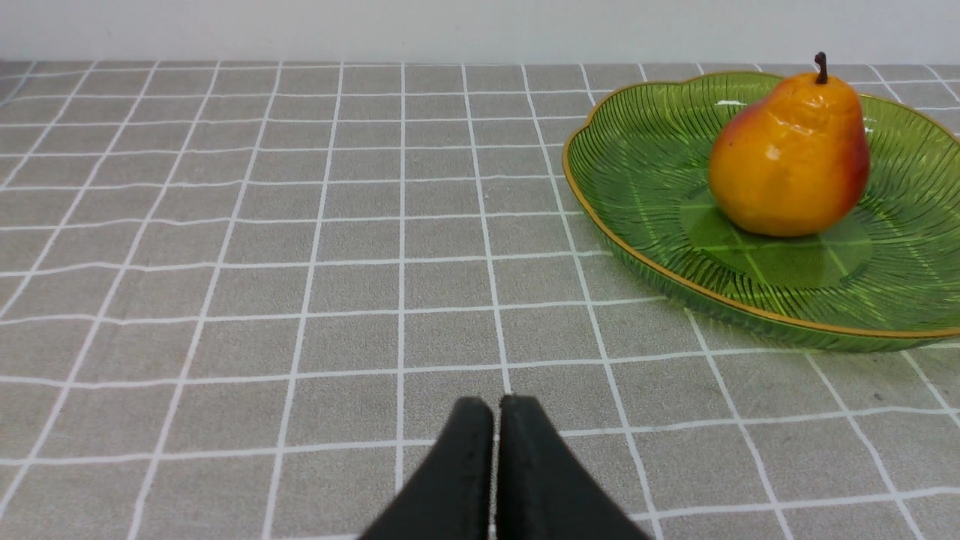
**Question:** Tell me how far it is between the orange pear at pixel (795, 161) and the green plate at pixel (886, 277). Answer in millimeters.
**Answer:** 88

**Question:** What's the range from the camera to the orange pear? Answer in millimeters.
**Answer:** 332

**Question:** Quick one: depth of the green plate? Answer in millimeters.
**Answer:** 361

